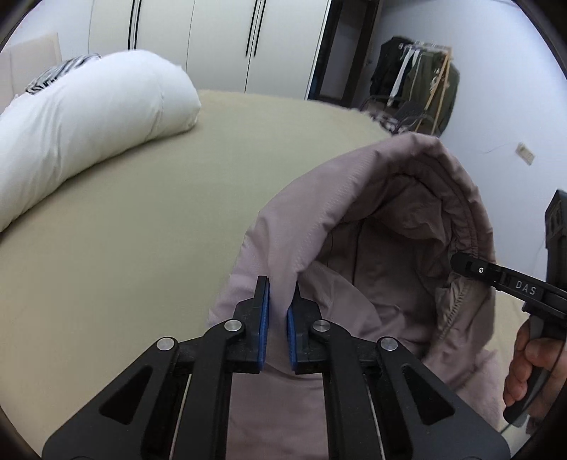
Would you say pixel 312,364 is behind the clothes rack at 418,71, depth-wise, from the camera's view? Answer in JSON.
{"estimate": false}

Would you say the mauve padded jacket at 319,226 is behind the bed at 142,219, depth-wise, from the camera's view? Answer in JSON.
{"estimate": false}

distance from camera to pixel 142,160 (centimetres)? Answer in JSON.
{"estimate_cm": 42.1}

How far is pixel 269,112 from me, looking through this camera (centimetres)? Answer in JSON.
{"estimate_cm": 76.5}

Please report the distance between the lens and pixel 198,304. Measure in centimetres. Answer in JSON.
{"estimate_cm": 24.3}

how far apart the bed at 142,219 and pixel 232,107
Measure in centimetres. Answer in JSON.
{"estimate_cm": 63.7}

